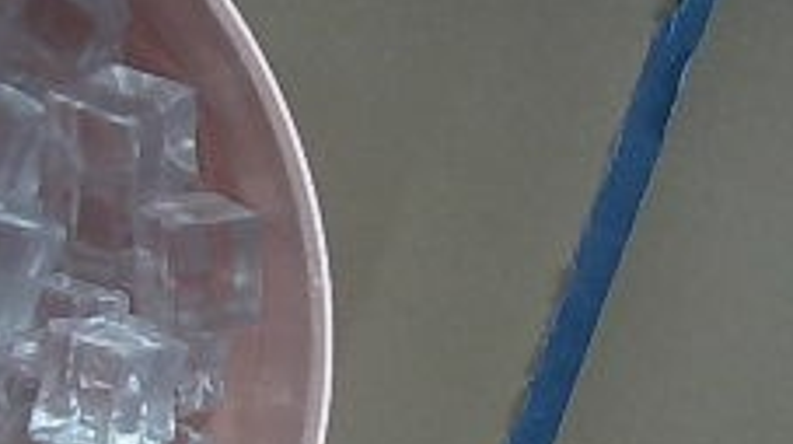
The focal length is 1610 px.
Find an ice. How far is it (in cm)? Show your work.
Pixel: (106, 365)
Edge pixels: (38, 384), (174, 397)
Apparent span = sqrt((174 - 38)^2 + (397 - 384)^2) = 137 px
Actual span ≈ 2.7 cm
Distance = focal length * actual span / apparent span = 1610 * 2.7 / 137 = 31.7 cm
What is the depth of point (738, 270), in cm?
36.6
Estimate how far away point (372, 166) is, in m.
0.363
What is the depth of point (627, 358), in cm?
36.7
